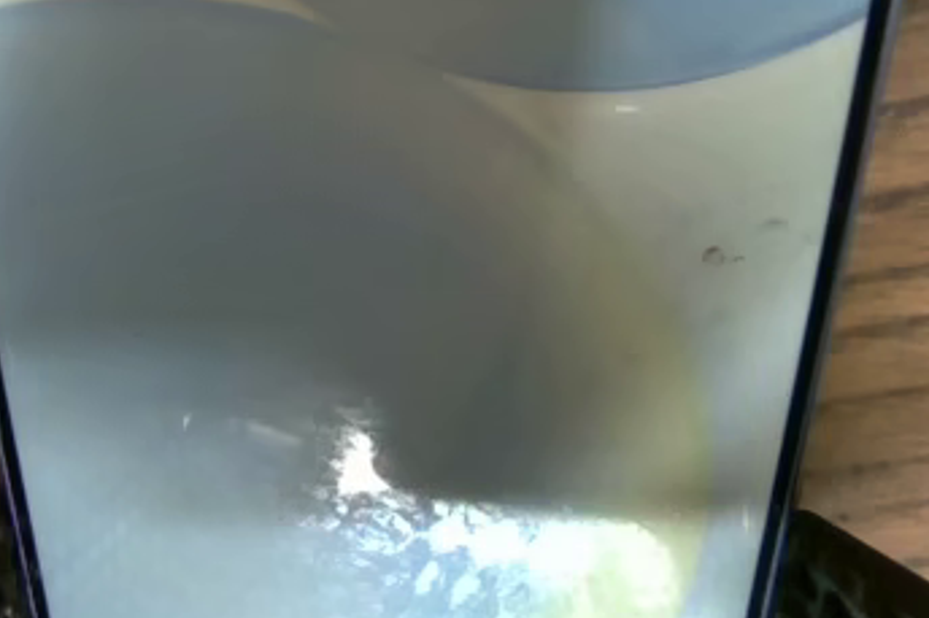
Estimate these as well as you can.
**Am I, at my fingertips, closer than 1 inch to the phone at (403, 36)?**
no

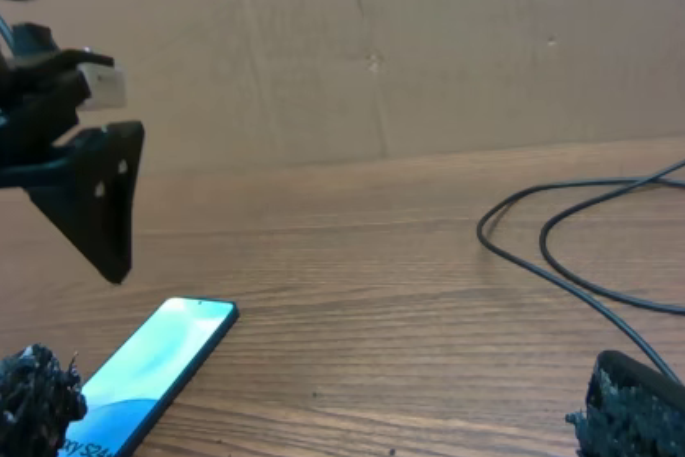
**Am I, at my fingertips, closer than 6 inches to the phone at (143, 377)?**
no

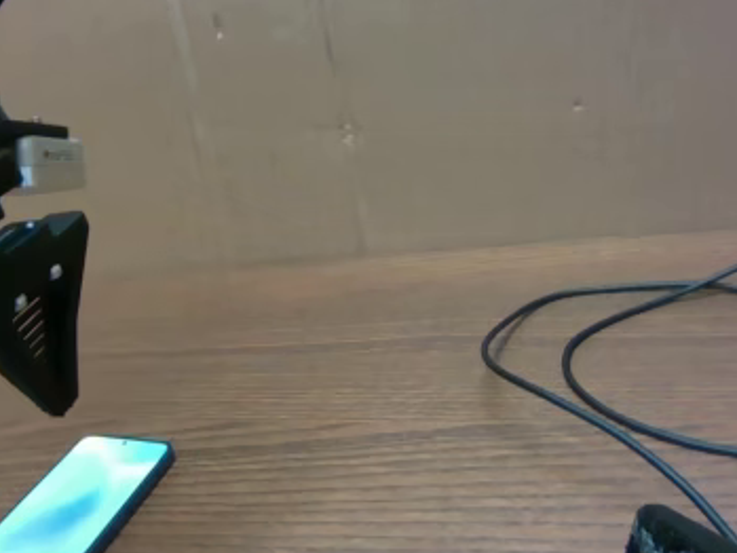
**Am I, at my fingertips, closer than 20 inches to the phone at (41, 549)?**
yes

